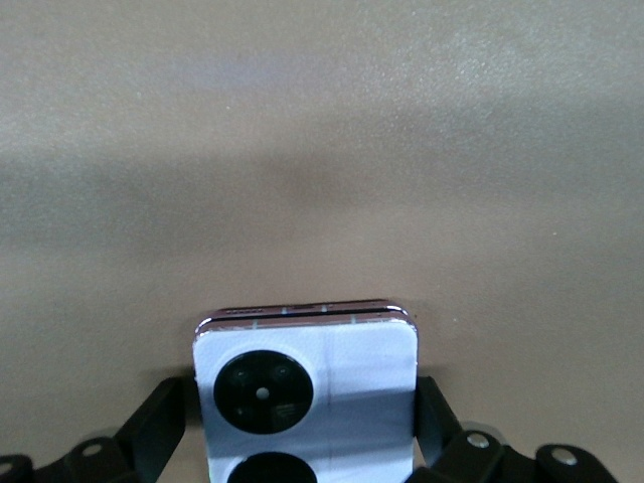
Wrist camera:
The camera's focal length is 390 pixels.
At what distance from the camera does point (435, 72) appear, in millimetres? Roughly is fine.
119 mm, roughly.
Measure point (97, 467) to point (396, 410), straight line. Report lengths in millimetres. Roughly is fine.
Just about 89 mm.
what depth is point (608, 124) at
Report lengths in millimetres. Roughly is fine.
Looks like 126 mm.
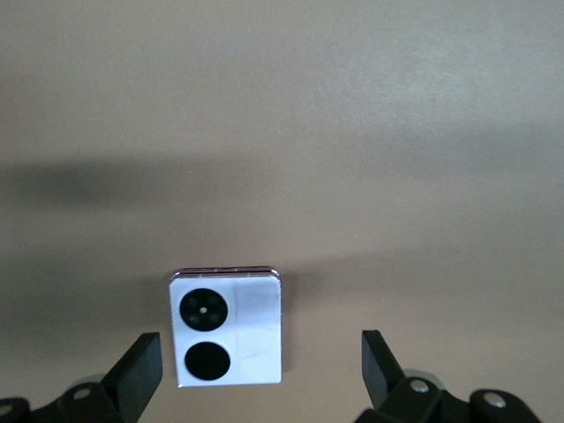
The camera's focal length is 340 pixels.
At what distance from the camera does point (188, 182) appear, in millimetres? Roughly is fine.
221 mm, roughly.
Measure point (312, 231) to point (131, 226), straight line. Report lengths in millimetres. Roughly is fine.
Just about 121 mm.
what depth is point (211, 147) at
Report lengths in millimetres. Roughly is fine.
Looks like 217 mm.
